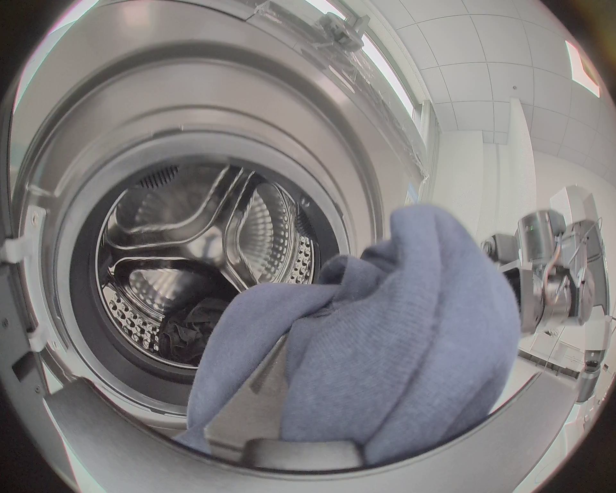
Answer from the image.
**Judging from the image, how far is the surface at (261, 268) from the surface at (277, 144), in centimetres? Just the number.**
41

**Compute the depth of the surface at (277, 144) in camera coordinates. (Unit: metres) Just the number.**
0.12

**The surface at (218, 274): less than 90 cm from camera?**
Yes

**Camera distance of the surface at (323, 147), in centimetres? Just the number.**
14

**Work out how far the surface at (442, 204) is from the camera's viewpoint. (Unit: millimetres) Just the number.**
1859

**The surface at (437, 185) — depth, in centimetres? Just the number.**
192

